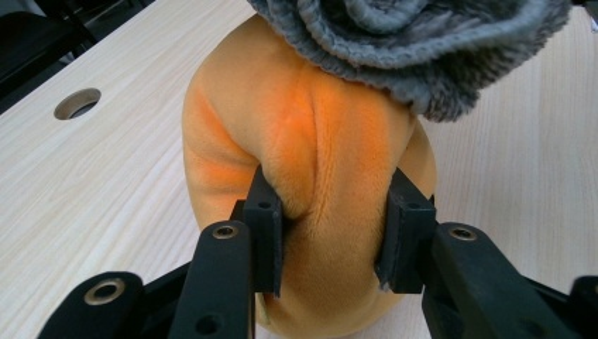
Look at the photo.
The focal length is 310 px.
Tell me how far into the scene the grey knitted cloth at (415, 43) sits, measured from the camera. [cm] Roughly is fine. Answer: Somewhere near 8 cm.
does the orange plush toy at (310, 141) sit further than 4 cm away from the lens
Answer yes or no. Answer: yes
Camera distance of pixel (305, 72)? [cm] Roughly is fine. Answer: Estimated at 9 cm.
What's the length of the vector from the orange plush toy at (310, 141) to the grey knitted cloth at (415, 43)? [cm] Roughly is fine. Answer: About 4 cm apart.
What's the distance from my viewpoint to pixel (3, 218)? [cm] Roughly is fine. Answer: Maybe 24 cm.
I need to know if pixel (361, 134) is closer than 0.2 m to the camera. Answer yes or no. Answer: yes
